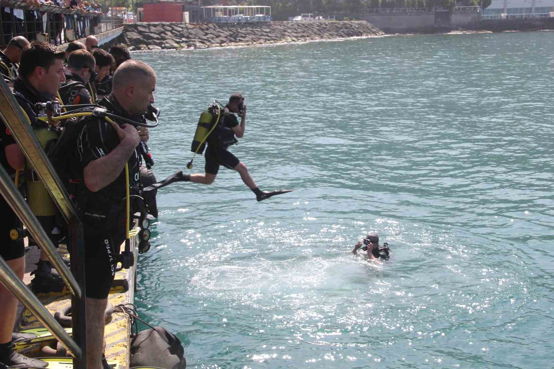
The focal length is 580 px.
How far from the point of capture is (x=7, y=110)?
202 centimetres

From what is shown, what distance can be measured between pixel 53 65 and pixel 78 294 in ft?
7.22

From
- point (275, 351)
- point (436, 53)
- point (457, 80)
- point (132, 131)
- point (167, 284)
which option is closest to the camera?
point (132, 131)

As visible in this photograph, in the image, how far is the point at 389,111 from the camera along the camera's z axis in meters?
25.5

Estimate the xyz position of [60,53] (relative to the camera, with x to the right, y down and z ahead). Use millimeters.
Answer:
(-1609, -972, 4316)

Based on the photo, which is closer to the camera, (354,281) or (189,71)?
(354,281)

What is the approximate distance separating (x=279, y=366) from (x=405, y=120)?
58.5 ft

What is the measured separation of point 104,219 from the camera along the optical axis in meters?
3.50

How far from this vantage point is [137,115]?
12.1 feet

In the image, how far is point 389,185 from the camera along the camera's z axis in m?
14.4

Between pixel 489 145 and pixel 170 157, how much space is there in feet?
32.8

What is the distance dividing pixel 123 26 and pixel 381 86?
39.7 metres

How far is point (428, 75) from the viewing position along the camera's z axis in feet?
134

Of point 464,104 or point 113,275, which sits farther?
point 464,104

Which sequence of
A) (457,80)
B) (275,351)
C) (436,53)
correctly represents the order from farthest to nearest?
(436,53), (457,80), (275,351)

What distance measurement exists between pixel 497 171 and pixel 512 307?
25.9ft

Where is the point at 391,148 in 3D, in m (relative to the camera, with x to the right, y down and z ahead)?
(3.63, -1.14, 18.41)

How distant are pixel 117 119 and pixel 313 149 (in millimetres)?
14956

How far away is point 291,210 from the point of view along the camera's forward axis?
12.4 metres

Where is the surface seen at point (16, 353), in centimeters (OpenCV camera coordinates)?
(-180, 117, 401)

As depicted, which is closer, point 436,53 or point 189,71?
point 189,71

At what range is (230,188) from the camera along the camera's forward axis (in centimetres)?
1423

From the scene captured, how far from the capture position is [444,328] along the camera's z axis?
25.3ft
